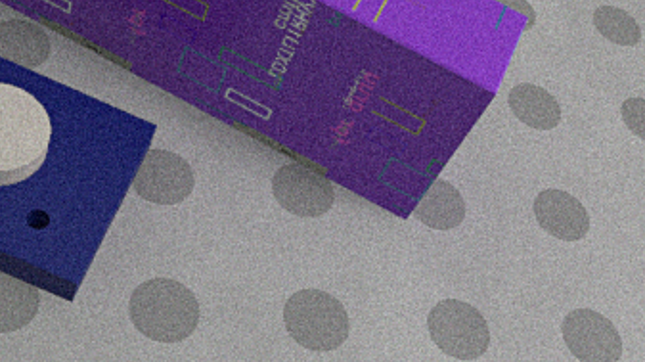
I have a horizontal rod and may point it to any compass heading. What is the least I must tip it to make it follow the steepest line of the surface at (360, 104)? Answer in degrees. 90
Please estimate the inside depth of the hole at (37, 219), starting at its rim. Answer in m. 0.009
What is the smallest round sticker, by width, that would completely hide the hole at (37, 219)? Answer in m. 0.007
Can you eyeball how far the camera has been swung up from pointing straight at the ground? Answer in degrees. 39
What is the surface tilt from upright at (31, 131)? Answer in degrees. 90
